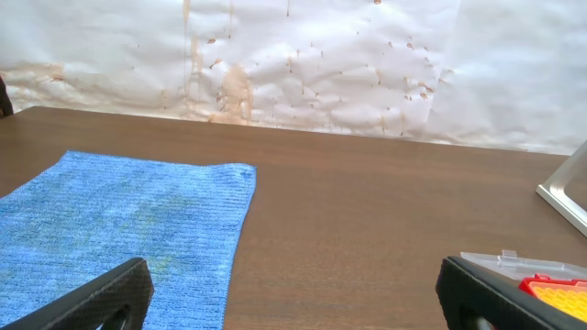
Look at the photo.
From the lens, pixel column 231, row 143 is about 21.4 inches away.
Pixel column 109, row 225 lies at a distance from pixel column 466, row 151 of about 24.9 inches.
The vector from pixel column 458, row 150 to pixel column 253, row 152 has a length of 16.3 inches.
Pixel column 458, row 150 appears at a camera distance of 23.7 inches.
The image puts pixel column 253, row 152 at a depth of 20.5 inches.
